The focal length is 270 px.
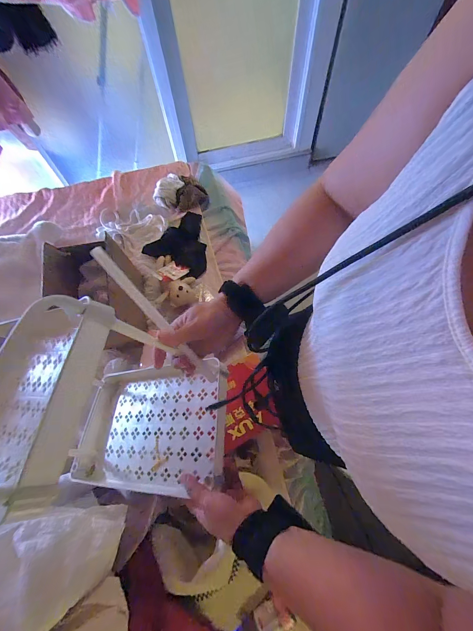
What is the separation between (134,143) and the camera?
5.119 feet

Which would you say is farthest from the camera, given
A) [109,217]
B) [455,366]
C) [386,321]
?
[109,217]

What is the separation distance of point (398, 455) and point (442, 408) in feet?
0.133

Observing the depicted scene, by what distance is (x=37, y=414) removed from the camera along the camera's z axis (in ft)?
1.078

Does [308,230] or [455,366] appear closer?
[455,366]

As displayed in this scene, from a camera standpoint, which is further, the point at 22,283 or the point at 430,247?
the point at 22,283

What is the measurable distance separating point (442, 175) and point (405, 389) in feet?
0.415

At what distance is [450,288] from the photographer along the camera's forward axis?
0.487 ft

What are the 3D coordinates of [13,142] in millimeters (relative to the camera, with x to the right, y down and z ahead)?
(-1073, -835, 1299)

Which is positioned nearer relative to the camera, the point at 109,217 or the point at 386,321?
the point at 386,321

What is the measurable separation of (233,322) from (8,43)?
1.419 metres

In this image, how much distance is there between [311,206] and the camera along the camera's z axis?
31.5 centimetres

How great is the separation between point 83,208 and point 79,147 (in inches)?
29.26

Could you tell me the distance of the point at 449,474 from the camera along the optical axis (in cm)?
13.9

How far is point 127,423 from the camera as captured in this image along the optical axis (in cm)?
52.9

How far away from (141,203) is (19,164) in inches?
41.00

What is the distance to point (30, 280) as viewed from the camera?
826 millimetres

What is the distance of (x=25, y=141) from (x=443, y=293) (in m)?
1.832

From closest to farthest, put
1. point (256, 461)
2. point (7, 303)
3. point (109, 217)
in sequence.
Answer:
point (256, 461) < point (7, 303) < point (109, 217)

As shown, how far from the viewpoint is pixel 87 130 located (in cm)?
139.3

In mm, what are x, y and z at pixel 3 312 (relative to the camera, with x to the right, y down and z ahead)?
(-671, -9, 778)

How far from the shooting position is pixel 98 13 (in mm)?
954

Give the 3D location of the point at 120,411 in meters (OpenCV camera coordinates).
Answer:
(-0.240, 0.197, 0.556)
